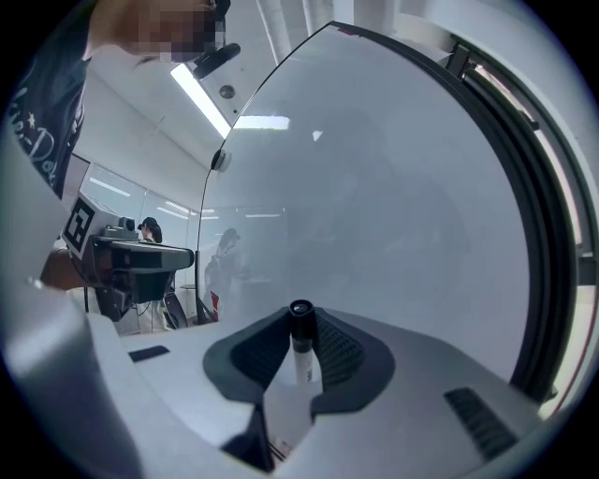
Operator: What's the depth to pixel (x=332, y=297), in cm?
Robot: approx. 12.9 cm
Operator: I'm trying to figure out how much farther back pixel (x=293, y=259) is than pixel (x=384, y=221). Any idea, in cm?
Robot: approx. 7.0 cm
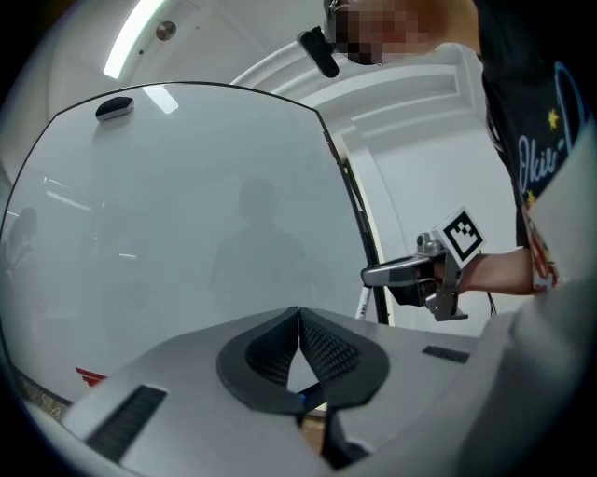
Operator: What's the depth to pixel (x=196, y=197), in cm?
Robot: approx. 21.4 cm
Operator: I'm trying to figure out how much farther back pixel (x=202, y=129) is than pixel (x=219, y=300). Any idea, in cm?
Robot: approx. 5.2 cm
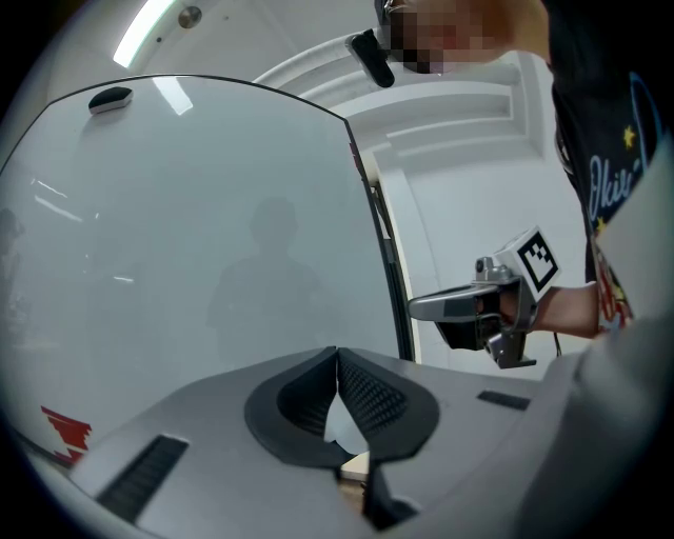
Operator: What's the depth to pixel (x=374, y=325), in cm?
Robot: approx. 30.2 cm
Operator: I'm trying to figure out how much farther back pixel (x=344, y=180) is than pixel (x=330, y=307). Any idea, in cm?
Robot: approx. 10.3 cm
